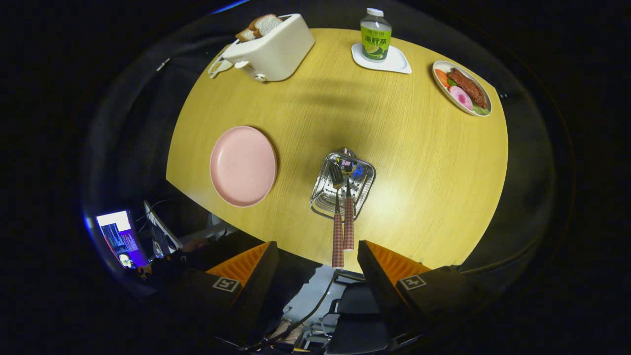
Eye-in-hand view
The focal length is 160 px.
Estimate the distance that separates the plate at column 243, row 165 and the table at column 419, row 162. Use inches.
Answer: approx. 15.5 inches
the table at column 419, row 162 vs the plate at column 243, row 165, which is further away
Answer: the plate
distance from camera to the spot at pixel column 214, row 143 in inches?
Answer: approx. 15.1 inches
